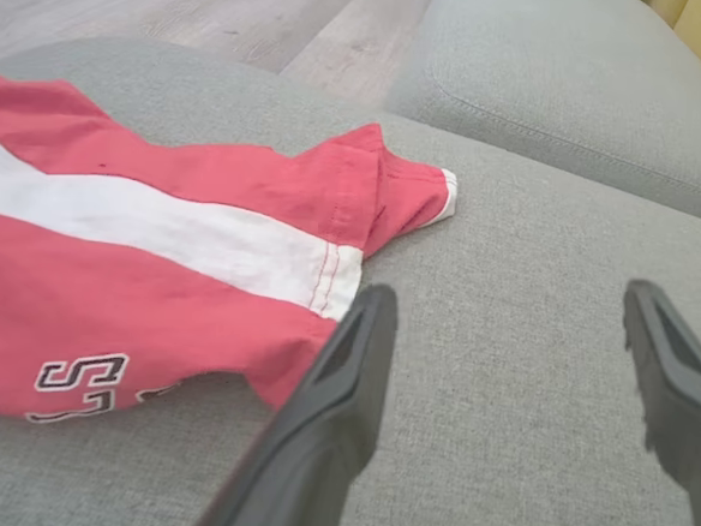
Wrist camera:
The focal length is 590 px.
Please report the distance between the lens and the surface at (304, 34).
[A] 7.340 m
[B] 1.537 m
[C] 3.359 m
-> B
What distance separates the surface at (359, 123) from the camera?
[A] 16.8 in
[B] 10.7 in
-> A
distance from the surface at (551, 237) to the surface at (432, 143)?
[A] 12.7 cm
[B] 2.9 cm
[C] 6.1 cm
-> A
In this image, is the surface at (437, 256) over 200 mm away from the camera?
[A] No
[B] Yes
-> B
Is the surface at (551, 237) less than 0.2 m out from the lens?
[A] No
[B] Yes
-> A
